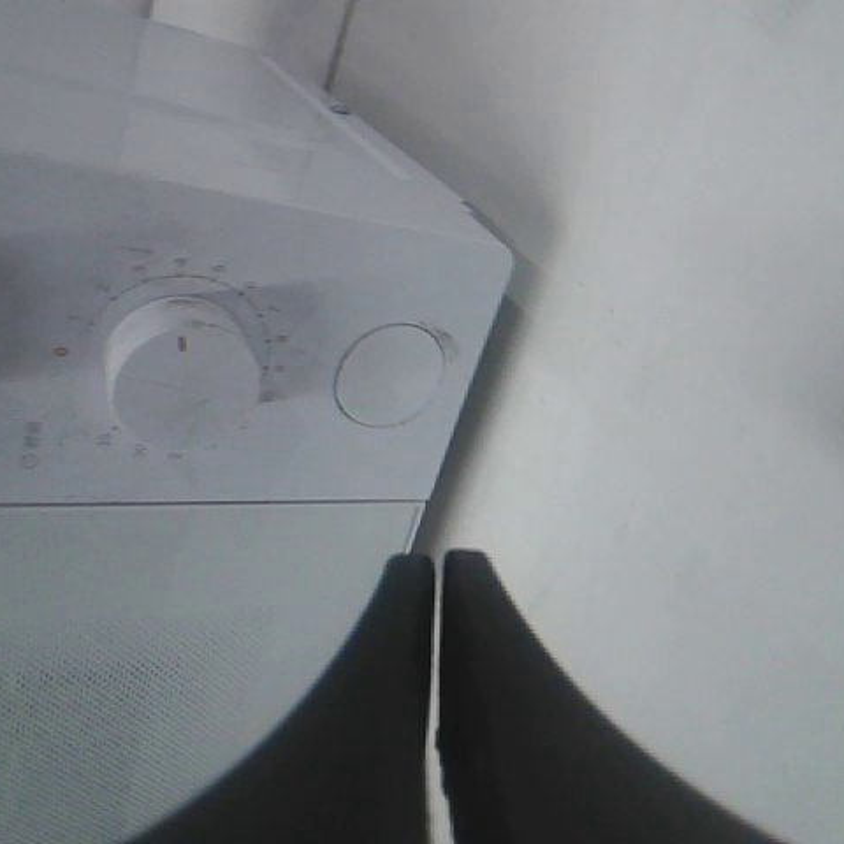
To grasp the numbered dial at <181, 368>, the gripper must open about 37 millimetres.
